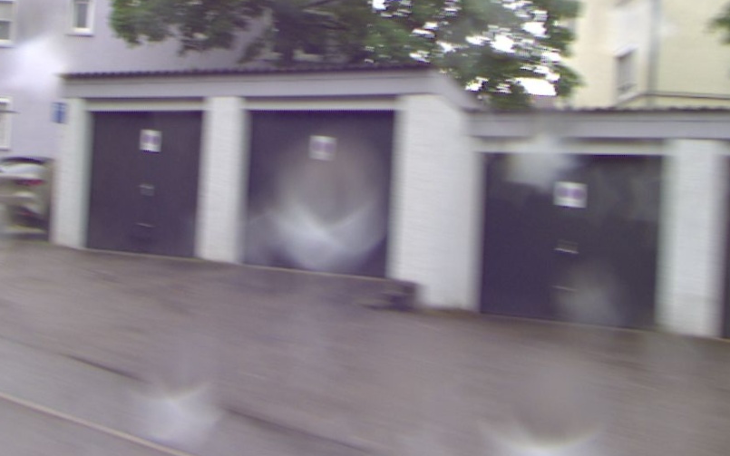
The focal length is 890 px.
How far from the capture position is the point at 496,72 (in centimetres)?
1817

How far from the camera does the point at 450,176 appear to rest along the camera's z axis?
11.8 metres

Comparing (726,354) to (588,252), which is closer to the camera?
(726,354)

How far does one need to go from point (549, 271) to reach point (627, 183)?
147 cm

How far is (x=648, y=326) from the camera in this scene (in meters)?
11.6

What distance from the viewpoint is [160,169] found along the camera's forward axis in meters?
13.3

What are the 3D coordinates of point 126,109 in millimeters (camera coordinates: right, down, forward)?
(-3672, -1764, 13464)

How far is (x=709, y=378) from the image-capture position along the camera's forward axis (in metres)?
8.46

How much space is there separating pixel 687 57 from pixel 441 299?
14.6 m

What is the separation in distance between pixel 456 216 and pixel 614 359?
135 inches

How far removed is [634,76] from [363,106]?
1524 cm

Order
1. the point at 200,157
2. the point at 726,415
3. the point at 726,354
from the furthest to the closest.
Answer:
the point at 200,157 → the point at 726,354 → the point at 726,415

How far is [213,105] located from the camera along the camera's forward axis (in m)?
12.6

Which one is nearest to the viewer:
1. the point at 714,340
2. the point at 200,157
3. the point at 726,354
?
the point at 726,354

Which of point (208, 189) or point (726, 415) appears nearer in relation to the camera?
point (726, 415)

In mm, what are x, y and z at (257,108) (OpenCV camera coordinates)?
(-1516, -1610, 12404)

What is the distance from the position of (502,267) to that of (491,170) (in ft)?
4.21

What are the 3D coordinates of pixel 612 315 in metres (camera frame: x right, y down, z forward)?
(3.13, 1.06, 11.80)

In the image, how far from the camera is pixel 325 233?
1213 cm

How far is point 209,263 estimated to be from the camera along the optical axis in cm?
1258

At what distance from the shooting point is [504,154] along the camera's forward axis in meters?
12.3

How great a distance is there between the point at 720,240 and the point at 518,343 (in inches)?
125

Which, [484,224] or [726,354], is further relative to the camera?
[484,224]
